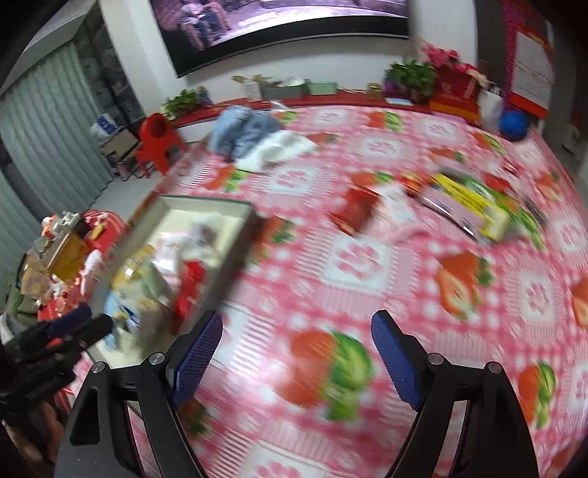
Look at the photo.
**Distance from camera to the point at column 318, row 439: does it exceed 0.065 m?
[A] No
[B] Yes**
B

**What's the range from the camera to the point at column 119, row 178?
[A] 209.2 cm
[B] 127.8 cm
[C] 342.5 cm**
A

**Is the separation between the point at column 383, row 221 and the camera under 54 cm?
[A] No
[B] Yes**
B

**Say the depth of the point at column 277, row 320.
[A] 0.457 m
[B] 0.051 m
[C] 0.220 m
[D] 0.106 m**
C

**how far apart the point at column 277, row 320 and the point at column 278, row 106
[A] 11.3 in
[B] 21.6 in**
B

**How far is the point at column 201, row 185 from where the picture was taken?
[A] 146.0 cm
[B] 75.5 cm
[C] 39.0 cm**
C

